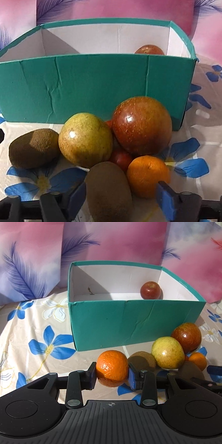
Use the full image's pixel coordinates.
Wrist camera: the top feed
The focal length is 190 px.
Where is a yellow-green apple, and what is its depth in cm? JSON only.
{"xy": [85, 143], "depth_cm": 18.7}
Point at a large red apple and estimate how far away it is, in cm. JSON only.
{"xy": [141, 125], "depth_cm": 18.5}
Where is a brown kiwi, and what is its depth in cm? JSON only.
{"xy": [110, 194], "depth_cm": 16.2}
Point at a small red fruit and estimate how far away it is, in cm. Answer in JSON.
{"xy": [120, 158], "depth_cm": 20.5}
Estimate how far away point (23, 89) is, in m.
0.23
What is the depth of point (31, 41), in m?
0.33
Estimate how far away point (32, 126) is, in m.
0.27
